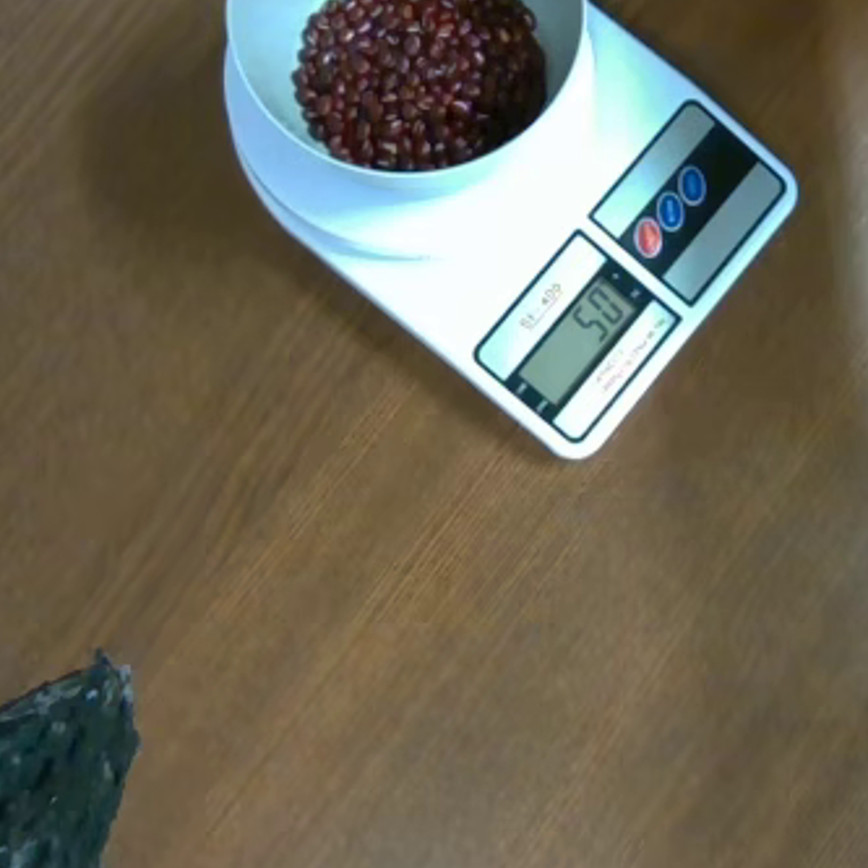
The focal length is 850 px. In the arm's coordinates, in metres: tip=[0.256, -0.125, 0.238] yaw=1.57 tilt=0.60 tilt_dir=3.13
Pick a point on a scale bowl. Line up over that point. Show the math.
Scale bowl: at (264, 43)
Going straight down, the gripper lands at: (533, 599)
Error right in the image ≈ -0.097 m
Error up in the image ≈ 0.195 m
Image right, in the arm's axes = (cos(yaw), sin(yaw)) = (cos(1.57), sin(1.57)) = (0.001, 1.000)
Image up, in the arm's axes = (-sin(yaw), cos(yaw)) = (-1.000, 0.001)
Move = error right · image right + error up · image up = -0.097 · (0.001, 1.000) + 0.195 · (-1.000, 0.001) = (-0.195, -0.097) m
Target = tip + move = (0.256, -0.125) + (-0.195, -0.097) = (0.061, -0.222) m
Length of the move = √((-0.195)² + (-0.097)²) = 0.218 m
Lined up to begin with (within 0.02 m)? 0.218 ≥ 0.02, so no
